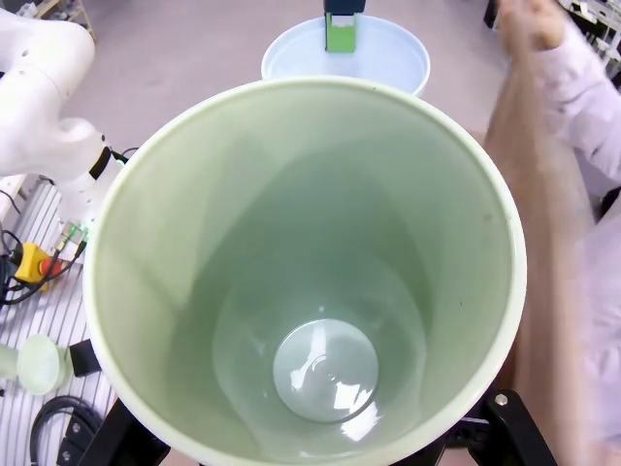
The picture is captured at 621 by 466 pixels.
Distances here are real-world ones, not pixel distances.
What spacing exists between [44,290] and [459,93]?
2.204m

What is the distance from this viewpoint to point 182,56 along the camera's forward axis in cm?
207.3

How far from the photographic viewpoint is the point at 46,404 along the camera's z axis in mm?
458

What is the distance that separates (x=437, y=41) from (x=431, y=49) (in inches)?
6.39

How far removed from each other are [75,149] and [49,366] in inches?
14.53

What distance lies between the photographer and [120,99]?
188.7cm

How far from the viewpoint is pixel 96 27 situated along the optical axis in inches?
95.49

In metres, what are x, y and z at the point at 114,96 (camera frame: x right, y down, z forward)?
(-1.316, -0.942, 1.907)

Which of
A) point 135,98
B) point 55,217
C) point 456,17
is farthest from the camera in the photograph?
point 456,17

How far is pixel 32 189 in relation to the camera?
26.74 inches

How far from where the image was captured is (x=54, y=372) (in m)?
0.455

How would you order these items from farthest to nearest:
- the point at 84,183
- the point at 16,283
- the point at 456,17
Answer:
the point at 456,17 > the point at 16,283 > the point at 84,183

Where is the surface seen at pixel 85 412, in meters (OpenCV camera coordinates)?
(-0.388, 0.289, 0.455)

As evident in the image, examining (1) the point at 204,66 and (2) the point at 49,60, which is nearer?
(2) the point at 49,60

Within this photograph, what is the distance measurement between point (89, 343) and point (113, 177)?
0.953 feet

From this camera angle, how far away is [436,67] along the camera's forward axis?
79.46 inches

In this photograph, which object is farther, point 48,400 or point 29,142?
point 48,400

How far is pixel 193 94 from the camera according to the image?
1.877 m

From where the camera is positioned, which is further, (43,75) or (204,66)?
(204,66)

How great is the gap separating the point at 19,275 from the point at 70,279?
11.1cm

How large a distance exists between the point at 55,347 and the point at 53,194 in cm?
39.6

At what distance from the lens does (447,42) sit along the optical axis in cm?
219.3

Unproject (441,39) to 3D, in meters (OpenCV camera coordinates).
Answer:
(0.931, -1.496, 2.206)
